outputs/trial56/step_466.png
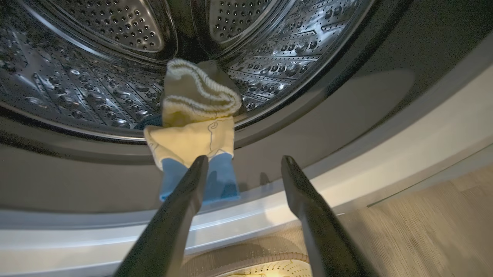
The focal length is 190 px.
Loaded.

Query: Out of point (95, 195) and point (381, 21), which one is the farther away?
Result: point (95, 195)
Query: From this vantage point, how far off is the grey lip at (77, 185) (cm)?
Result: 14.5 cm
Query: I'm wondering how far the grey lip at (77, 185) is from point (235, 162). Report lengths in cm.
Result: 13.1 cm
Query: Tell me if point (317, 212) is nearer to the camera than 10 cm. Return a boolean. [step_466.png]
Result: true
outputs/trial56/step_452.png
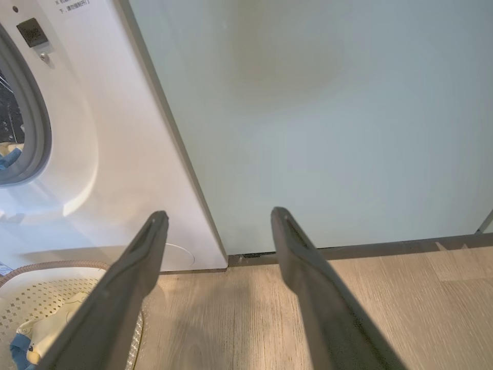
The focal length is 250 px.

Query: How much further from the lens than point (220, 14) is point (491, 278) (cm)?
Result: 25.8 cm
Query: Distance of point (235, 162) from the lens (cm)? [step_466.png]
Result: 18.3 cm
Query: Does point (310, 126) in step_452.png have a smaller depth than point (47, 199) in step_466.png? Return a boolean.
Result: false
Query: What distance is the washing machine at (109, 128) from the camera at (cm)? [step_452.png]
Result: 27.2 cm
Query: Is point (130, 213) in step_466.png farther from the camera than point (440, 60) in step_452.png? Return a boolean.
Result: false
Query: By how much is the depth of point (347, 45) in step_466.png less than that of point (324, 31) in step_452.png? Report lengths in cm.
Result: 6.9 cm
